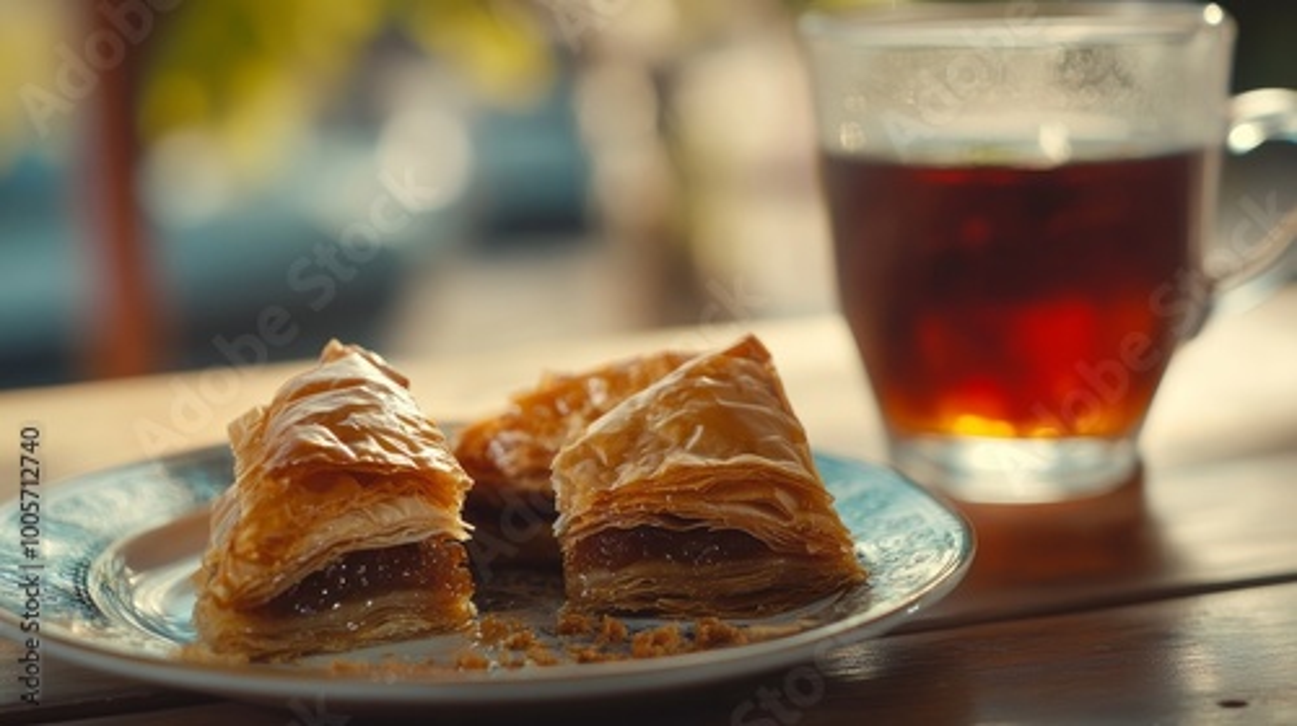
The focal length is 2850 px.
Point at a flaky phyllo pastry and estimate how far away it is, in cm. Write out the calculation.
Position in the image: (335, 519)
Opposite edges: (281, 657), (395, 372)
Apparent size = sqrt((395 - 281)^2 + (657 - 372)^2) = 307 px
True size: about 5.4 cm
Depth = focal length * true size / apparent size = 2850 * 5.4 / 307 = 50.1 cm
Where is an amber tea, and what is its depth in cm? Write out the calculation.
Position in the image: (1015, 289)
Opposite edges: (841, 291), (1184, 286)
Apparent size = sqrt((1184 - 841)^2 + (291 - 286)^2) = 343 px
True size: about 7.1 cm
Depth = focal length * true size / apparent size = 2850 * 7.1 / 343 = 59.0 cm
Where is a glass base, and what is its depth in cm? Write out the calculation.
Position in the image: (1018, 468)
Opposite edges: (893, 465), (1137, 470)
Apparent size = sqrt((1137 - 893)^2 + (470 - 465)^2) = 244 px
True size: about 5.1 cm
Depth = focal length * true size / apparent size = 2850 * 5.1 / 244 = 59.6 cm
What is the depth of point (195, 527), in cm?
55.4
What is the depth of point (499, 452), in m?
0.557
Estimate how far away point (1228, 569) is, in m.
0.546
